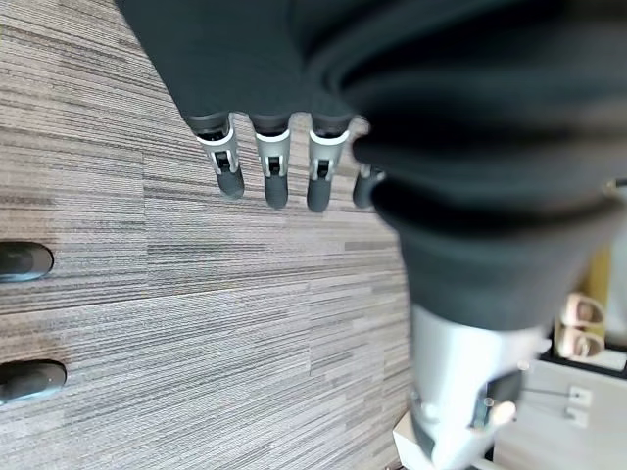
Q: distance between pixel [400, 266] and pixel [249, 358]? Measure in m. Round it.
Looks like 0.69 m.
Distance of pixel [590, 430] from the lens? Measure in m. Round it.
Its depth is about 1.47 m.
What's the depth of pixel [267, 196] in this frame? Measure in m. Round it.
That's 0.17 m.
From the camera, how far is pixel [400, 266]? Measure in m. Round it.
1.20 m, roughly.
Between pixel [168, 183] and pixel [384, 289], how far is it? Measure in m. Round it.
I'd say 0.80 m.
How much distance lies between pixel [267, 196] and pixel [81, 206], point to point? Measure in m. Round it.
I'd say 0.51 m.
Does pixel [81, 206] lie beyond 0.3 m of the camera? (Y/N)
Y
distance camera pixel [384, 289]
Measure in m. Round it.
About 1.14 m.
